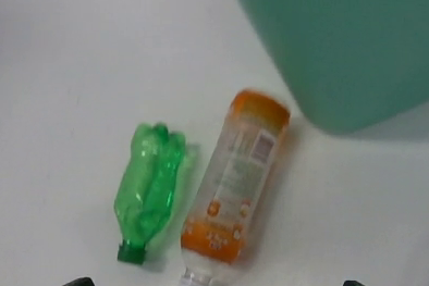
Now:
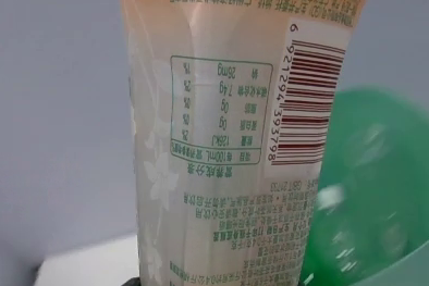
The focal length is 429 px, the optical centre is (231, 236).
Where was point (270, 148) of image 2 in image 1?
moved
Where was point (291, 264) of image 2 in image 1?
moved
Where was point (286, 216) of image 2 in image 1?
moved
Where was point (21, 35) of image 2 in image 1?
out of view
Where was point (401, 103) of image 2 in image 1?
out of view
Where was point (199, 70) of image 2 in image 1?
moved
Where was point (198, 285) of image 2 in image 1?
moved
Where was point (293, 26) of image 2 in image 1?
moved
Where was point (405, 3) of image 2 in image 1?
out of view
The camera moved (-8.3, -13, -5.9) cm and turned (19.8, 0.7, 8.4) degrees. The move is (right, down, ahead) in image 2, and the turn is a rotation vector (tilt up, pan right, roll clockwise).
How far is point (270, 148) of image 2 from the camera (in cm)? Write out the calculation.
Same point in image 1: it moved, so can't triangulate
Depth ~ 9.2 cm
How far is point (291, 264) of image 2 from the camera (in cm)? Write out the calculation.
Same point in image 1: it moved, so can't triangulate
Depth ~ 11.2 cm
